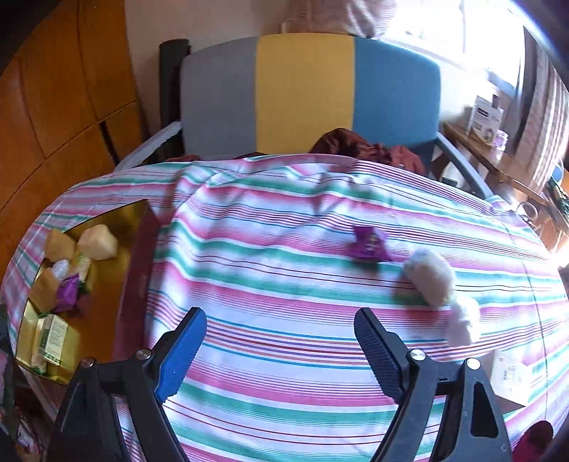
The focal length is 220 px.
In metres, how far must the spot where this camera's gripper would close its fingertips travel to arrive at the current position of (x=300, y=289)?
0.117

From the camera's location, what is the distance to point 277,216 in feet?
1.050

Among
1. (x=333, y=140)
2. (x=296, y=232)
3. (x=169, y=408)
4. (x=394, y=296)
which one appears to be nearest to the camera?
(x=169, y=408)

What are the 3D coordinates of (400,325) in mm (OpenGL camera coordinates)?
(136, -87, -208)

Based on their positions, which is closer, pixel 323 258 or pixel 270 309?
pixel 270 309

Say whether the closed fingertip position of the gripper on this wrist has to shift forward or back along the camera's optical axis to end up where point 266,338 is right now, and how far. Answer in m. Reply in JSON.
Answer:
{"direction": "forward", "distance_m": 0.078}

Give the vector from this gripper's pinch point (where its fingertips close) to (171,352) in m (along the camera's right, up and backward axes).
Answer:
(-0.045, -0.006, 0.055)

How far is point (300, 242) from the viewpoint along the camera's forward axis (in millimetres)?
282

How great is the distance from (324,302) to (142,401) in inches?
8.23

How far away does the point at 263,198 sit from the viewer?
34.6 centimetres

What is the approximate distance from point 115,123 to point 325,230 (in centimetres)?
133.2

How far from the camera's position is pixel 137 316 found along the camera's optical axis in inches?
7.71

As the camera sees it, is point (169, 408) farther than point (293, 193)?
No

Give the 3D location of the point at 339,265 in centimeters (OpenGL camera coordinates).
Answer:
(7.4, -2.2, -26.4)

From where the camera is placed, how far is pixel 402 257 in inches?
10.56

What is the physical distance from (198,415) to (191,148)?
1049mm

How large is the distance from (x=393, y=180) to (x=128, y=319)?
1.479 feet

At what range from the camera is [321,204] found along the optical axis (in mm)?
324

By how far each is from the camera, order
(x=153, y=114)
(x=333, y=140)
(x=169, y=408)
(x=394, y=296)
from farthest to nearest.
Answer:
(x=153, y=114) → (x=333, y=140) → (x=394, y=296) → (x=169, y=408)

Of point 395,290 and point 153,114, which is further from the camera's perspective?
point 153,114

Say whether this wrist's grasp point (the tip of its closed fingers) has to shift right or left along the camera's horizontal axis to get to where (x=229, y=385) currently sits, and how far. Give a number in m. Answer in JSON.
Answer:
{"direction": "left", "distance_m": 0.048}

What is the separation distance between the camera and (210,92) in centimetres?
73.0

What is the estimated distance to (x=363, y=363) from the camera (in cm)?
18.5

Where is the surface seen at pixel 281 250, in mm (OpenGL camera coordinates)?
(2, -4, -275)

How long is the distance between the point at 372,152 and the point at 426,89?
503 mm

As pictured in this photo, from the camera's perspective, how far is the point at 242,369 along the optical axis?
18.6 centimetres

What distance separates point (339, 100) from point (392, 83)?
23.3cm
